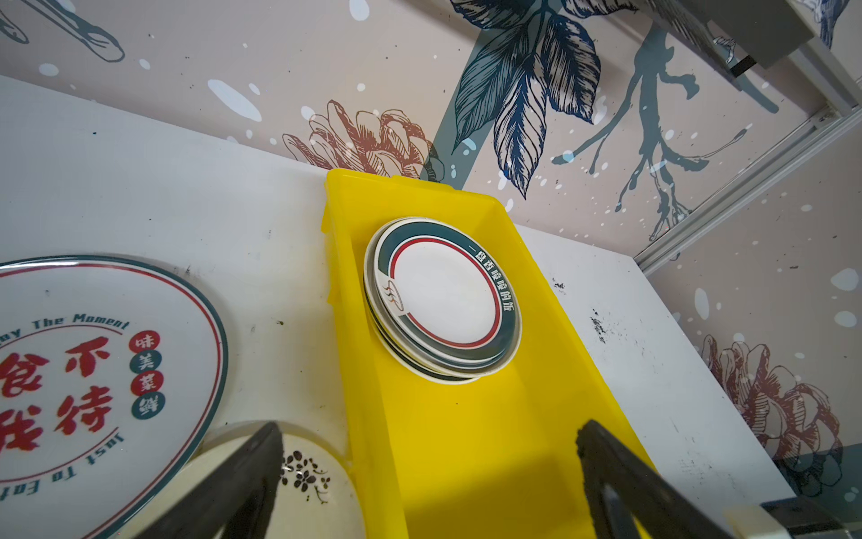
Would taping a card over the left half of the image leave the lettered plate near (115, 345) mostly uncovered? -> no
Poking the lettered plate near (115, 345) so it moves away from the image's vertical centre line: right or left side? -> right
